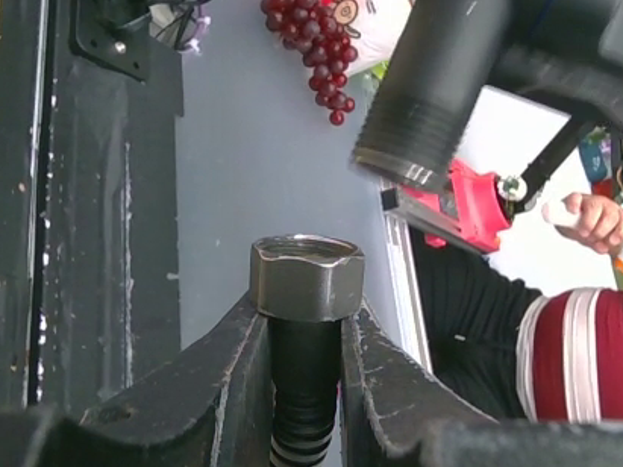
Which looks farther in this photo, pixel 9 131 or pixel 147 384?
pixel 9 131

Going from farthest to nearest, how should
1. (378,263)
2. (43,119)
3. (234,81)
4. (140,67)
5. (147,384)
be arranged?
(378,263) > (234,81) > (140,67) > (43,119) > (147,384)

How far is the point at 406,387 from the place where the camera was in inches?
3.33

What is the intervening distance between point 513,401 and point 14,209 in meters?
0.95

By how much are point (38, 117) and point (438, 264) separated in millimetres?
873

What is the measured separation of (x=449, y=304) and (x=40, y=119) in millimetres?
906

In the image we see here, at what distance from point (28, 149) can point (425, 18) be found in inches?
13.68

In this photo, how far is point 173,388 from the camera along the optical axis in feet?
0.28

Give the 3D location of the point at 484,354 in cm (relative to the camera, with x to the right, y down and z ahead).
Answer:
(32.7, 22.7, 111.7)

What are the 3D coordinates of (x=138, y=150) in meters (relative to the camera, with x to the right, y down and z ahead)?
(-0.134, -0.065, 0.463)

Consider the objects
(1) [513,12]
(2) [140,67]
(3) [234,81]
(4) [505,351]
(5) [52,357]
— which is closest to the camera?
(1) [513,12]

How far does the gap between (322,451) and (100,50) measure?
1.329 feet

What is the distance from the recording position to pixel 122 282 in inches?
16.53

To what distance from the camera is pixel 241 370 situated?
3.60 inches

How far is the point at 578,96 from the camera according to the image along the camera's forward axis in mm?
139

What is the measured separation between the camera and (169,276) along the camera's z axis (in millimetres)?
457

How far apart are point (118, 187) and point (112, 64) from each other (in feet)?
0.33

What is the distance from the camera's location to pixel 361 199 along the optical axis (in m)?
0.77

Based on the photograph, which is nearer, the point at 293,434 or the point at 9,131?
the point at 293,434

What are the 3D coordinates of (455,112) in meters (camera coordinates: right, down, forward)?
(0.028, -0.024, 0.113)

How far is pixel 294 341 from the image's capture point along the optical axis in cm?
12.0

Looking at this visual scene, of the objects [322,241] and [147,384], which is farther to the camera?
[322,241]

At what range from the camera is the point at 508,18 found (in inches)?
4.48
